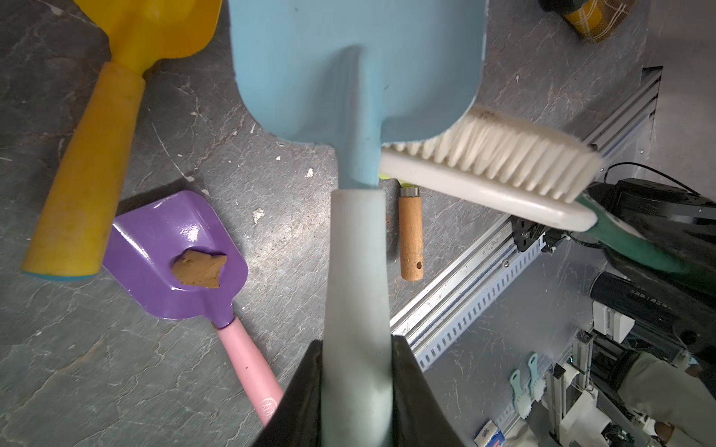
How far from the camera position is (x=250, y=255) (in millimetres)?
204

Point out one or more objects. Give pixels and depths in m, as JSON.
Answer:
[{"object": "brush", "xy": [488, 159], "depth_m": 0.090}]

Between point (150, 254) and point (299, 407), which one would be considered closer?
point (299, 407)

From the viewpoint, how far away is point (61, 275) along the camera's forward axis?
0.114m

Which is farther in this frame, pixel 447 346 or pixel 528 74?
pixel 447 346

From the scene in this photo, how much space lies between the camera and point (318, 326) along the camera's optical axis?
25.5cm

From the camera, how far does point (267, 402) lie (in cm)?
20.2

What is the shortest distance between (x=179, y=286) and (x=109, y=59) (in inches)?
5.38

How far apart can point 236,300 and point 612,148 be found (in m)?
0.612

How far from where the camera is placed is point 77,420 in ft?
0.597

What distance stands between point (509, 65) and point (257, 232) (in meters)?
0.309

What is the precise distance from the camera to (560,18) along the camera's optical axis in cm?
29.2

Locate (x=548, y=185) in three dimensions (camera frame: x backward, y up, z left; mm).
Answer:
(-89, 9, -68)

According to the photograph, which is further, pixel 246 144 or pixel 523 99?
pixel 523 99

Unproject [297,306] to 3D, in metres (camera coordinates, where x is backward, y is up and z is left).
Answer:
(-0.237, -0.082, 0.057)

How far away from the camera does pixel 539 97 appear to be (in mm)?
314

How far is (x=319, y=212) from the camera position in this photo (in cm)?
22.0

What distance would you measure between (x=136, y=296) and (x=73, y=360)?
6.5 cm
